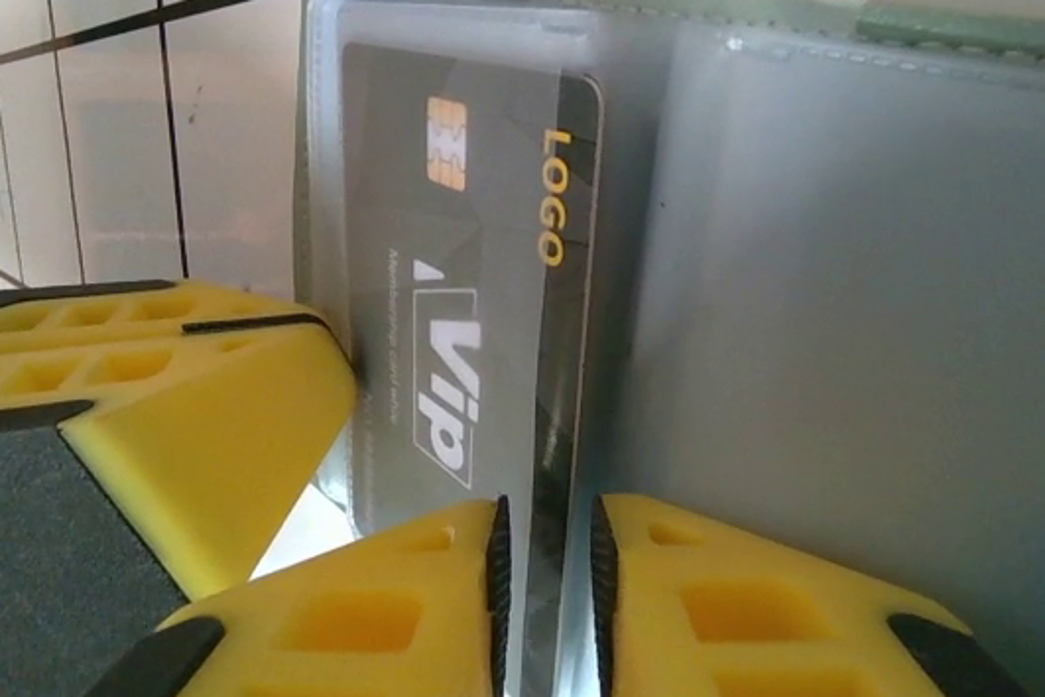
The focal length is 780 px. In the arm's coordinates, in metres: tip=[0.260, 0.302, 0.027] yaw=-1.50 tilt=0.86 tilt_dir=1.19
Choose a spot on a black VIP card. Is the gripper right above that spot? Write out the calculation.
Black VIP card: pixel (467, 154)
Going straight down, the gripper lands at: (564, 531)
Offset right in the picture: about -0.014 m
Offset up in the picture: about 0.045 m
Picture right, in the arm's axes = (cos(yaw), sin(yaw)) = (cos(-1.50), sin(-1.50)) = (0.071, -0.997)
Picture up, in the arm's axes = (-sin(yaw), cos(yaw)) = (0.997, 0.071)
Move = offset right * picture right + offset up * picture up = -0.014 * (0.071, -0.997) + 0.045 * (0.997, 0.071) = (0.044, 0.017) m
Target = tip + move = (0.260, 0.302) + (0.044, 0.017) = (0.304, 0.319) m
Length of the move = sqrt(0.044^2 + 0.017^2) = 0.047 m
Lined up (within 0.02 m)? 0.047 >= 0.02, so no
